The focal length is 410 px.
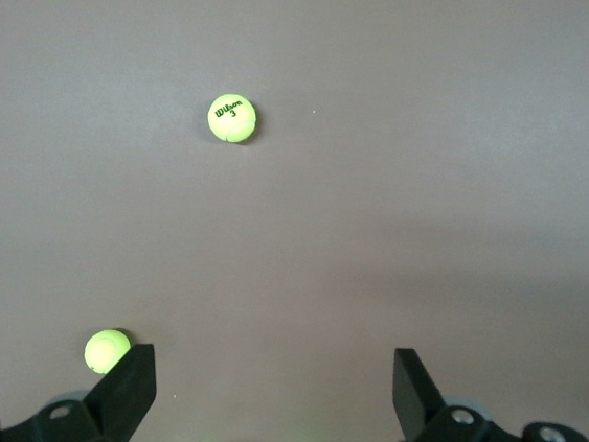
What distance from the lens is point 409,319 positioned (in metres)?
0.673

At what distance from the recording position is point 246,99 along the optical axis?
2.044 ft

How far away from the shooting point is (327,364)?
68.6cm

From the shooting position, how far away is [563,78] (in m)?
0.614

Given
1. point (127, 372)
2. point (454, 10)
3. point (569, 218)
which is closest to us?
point (127, 372)

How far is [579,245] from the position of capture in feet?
2.141

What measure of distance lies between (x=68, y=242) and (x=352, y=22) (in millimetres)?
566

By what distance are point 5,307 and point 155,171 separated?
345 millimetres

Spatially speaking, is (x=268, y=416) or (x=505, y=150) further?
(x=268, y=416)

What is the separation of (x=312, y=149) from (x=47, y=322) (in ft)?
1.722

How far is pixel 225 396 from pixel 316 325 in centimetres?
20.2

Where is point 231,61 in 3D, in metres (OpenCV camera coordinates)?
(-0.095, -0.244, 0.615)

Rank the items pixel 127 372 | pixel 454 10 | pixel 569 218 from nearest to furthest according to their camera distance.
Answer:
pixel 127 372
pixel 454 10
pixel 569 218

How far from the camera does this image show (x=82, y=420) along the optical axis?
0.345 feet

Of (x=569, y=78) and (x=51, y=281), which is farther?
(x=51, y=281)

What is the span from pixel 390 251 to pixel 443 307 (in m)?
0.132

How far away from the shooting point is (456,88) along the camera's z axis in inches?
24.32

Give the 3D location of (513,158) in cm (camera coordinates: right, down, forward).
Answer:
(34.6, -9.9, 63.3)

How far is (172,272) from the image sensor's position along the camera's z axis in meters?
0.665

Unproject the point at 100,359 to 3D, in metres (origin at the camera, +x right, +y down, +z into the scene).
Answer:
(-0.297, 0.214, 0.625)

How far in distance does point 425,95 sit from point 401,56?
2.73 inches

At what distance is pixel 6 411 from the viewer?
70.5 cm
